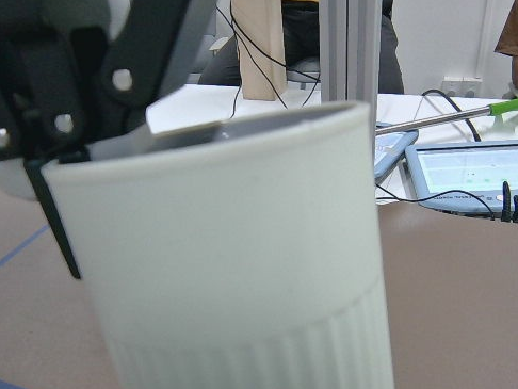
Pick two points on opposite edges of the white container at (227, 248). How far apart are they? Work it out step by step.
Real size ≈ 8.2 cm
Edge pixels: (107, 341), (384, 293)
Size in pixels = √((384 - 107)² + (341 - 293)²) = 281 px
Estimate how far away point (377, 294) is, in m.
0.147
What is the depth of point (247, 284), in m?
0.119
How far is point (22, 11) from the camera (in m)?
0.104
